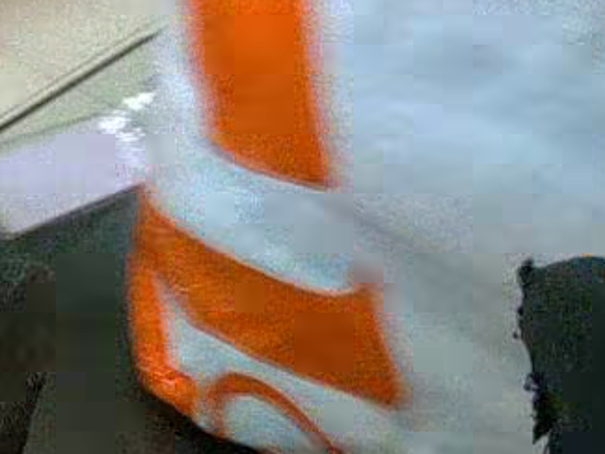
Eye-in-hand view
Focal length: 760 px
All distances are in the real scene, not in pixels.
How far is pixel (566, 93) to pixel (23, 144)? Roughly 286 millimetres.
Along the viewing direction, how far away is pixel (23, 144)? Roughly 362 millimetres.
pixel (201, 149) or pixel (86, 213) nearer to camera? Pixel (201, 149).
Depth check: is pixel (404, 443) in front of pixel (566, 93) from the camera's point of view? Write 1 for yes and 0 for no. 0
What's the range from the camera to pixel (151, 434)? Roughly 274 millimetres.
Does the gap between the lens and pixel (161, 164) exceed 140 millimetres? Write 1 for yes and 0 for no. 1
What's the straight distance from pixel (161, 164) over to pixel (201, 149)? Roughly 26 millimetres.
